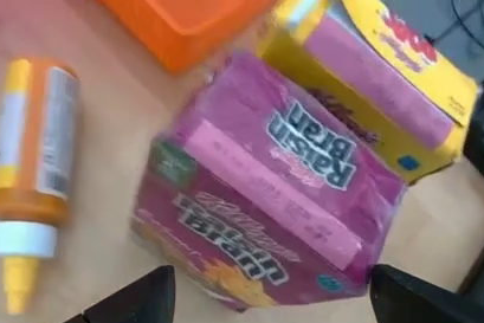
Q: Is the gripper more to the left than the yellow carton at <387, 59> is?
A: Yes
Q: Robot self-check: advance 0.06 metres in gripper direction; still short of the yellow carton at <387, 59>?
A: No
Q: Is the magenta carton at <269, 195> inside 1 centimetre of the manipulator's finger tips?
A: No
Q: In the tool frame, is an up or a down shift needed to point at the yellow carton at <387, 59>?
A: Up
